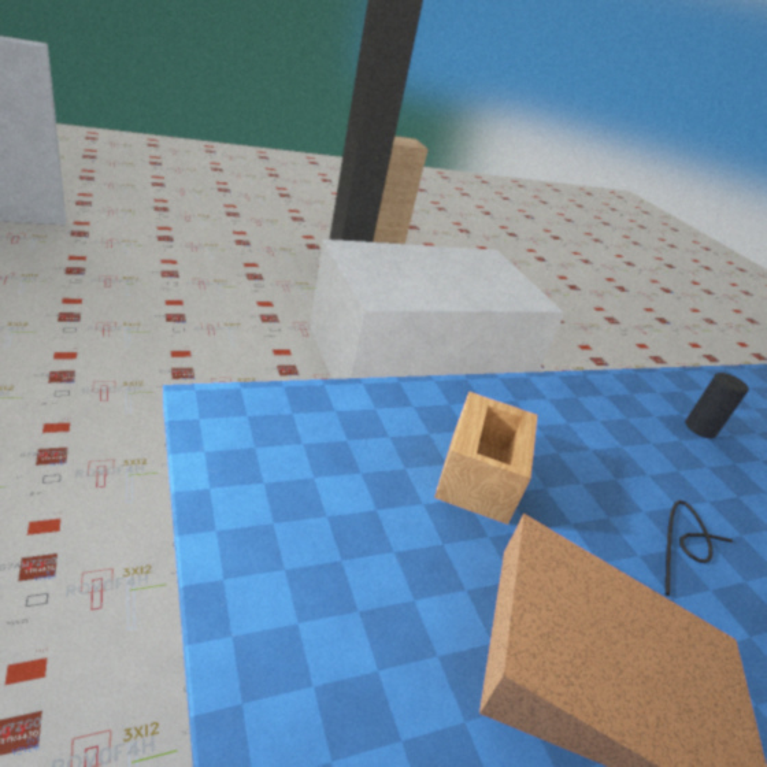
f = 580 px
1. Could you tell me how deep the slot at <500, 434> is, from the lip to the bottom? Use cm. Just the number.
4.7
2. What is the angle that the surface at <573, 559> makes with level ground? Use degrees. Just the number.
14
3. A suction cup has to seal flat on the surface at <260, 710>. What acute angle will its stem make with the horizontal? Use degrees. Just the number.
90
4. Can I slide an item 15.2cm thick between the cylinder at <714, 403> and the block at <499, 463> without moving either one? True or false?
True
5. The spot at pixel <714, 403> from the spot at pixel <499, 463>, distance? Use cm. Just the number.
37.1
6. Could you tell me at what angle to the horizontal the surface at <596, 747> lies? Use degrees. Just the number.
90
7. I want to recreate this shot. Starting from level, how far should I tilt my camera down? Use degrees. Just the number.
35
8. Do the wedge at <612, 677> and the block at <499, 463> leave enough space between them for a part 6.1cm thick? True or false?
False
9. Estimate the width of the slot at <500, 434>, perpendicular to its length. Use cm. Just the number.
3.7
